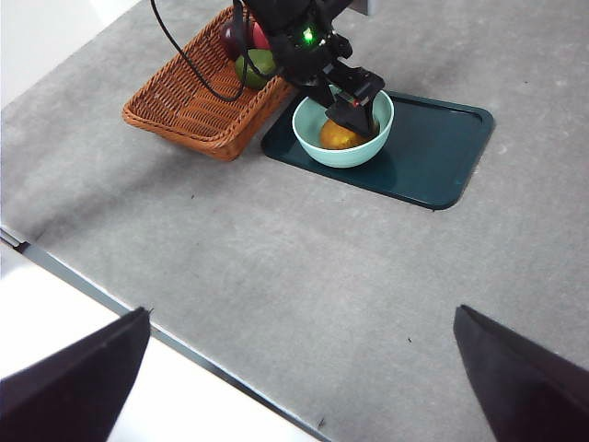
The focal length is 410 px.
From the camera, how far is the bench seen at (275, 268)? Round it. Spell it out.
Forty-five centimetres
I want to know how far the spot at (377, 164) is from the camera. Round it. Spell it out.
Fifty-one centimetres
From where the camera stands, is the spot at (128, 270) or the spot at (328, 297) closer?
The spot at (328, 297)
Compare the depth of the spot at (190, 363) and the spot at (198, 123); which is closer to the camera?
The spot at (190, 363)
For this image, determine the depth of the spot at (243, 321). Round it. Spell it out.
Forty-three centimetres
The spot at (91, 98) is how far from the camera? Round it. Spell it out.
Seventy-two centimetres
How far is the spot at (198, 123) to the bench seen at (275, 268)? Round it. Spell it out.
Twenty-eight centimetres
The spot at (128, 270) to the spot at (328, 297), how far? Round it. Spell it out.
Twenty-four centimetres
